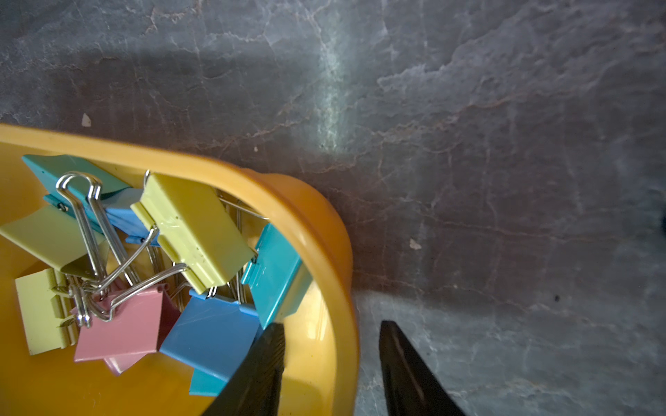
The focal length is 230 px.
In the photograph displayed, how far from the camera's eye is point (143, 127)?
5.73 inches

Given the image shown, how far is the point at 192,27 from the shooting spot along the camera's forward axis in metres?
0.125

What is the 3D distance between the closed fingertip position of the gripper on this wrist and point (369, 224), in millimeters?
52

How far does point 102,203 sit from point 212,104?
8.0cm

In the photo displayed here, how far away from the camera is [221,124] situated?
0.131 metres

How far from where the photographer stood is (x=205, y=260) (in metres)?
0.102

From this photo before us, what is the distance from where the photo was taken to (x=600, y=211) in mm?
94

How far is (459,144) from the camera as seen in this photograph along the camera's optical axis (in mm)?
103

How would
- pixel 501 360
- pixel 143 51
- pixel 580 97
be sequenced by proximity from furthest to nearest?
pixel 143 51
pixel 501 360
pixel 580 97

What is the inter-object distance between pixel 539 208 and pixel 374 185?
7.0 cm

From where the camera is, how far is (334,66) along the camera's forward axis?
0.361 feet

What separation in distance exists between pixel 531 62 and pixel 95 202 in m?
0.212

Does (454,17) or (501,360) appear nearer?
(454,17)

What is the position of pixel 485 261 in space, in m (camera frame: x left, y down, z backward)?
(-0.073, 0.025, -0.109)

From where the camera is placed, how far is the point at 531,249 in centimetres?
10.3

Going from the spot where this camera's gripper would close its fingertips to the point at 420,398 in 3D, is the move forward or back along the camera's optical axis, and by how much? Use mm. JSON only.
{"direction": "back", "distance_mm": 34}

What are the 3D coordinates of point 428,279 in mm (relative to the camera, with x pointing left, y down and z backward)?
(-50, 35, -117)

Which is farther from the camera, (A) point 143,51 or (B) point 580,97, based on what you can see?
(A) point 143,51

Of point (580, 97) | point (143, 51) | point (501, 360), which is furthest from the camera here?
point (143, 51)

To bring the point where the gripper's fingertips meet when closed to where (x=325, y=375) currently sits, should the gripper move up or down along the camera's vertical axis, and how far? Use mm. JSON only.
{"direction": "down", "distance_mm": 45}

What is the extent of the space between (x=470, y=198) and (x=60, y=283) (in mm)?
255

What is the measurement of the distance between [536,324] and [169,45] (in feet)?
0.757

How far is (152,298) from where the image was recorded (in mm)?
132

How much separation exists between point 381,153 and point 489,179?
0.157 feet

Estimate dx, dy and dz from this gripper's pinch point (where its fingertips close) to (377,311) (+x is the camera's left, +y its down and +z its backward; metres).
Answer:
(-0.026, 0.003, -0.032)

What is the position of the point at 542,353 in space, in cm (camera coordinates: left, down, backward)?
(-10.1, 6.5, -11.0)

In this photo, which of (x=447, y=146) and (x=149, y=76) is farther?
(x=149, y=76)
